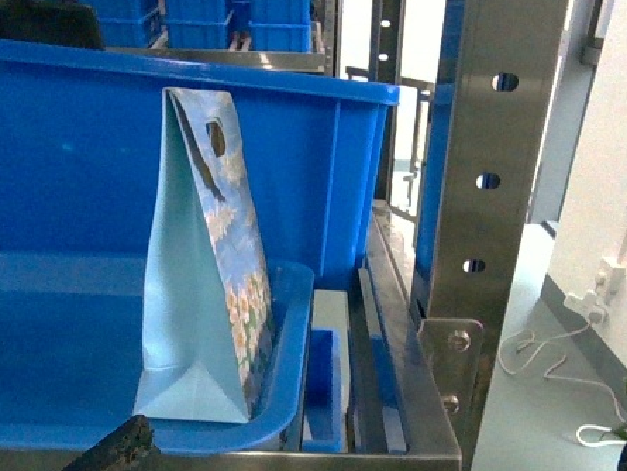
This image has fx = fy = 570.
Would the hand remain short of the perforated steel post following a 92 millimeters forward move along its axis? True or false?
true

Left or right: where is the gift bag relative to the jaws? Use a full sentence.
Horizontally, the gift bag is offset from the gripper to the left.

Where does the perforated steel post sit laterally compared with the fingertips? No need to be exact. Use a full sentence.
The arm's lateral step to align the jaws with the perforated steel post is 70 millimeters to the right.

